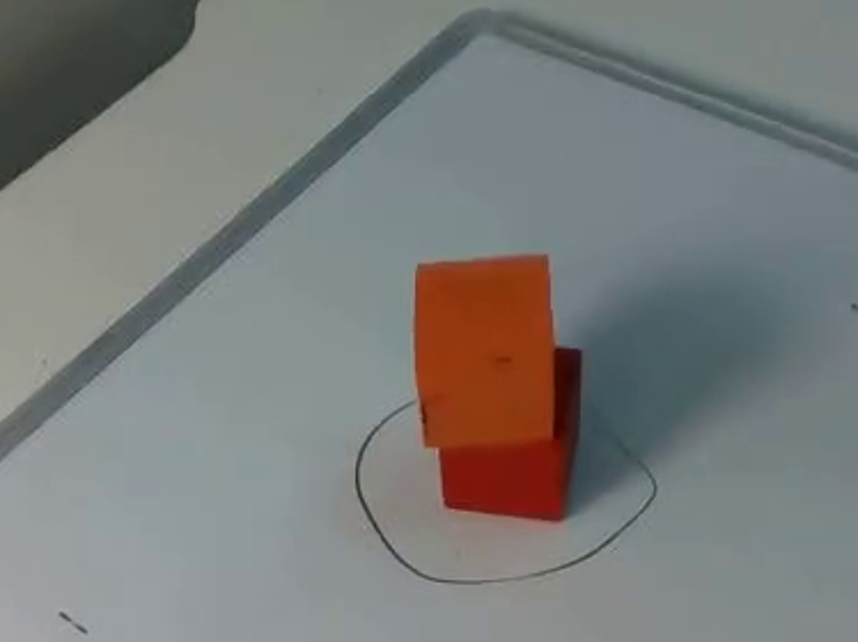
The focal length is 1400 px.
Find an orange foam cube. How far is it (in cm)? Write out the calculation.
Position in the image: (482, 312)
Endpoints: (478, 259), (490, 442)
Span in the image = √((490 - 478)² + (442 - 259)²) = 183 px
Physical span ≈ 6.8 cm
Distance from the camera = focal length × physical span / span in the image = 1400 × 6.8 / 183 = 52.0 cm
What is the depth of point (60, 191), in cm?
75.5
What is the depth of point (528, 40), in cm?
75.8
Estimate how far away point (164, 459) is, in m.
0.622
